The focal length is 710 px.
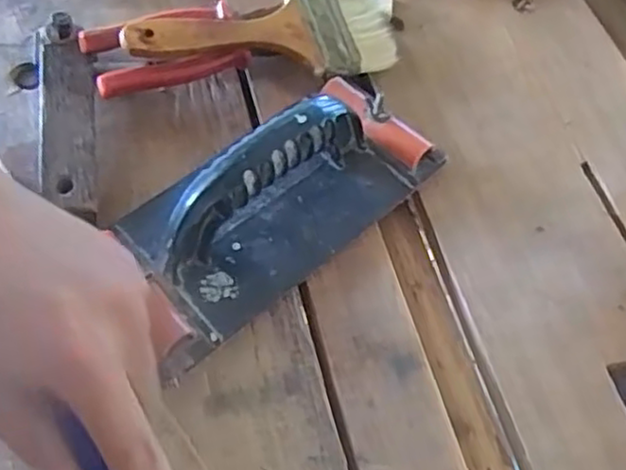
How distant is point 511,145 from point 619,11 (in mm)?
251

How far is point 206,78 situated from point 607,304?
0.292m

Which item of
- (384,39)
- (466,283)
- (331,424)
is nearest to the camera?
(331,424)

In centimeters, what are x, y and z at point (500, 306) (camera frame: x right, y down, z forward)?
(10.7, 4.1, 41.7)

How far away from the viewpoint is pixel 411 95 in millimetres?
494

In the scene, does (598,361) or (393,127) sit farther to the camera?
(393,127)

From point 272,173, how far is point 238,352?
9.9 centimetres

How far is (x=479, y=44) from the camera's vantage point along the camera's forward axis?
1.743ft

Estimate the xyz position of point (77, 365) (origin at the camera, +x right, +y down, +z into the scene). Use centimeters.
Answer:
(-8.1, 4.5, 24.0)

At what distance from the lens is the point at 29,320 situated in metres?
0.246

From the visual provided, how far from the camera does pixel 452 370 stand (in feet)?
1.372

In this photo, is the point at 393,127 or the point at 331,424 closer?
the point at 331,424

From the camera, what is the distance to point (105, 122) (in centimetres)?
46.3

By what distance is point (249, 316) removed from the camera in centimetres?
39.5

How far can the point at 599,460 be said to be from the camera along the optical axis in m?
0.373

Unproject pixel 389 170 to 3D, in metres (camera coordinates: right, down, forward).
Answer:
(0.047, -0.041, 0.447)

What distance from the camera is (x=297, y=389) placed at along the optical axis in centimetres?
37.7

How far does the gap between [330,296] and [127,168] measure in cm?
15.5

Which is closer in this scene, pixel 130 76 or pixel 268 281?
pixel 268 281

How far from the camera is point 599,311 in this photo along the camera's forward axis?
1.373 feet

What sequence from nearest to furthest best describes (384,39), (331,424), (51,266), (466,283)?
(51,266), (331,424), (466,283), (384,39)

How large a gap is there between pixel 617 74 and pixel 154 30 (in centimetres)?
33.0

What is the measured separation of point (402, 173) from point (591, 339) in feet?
0.472
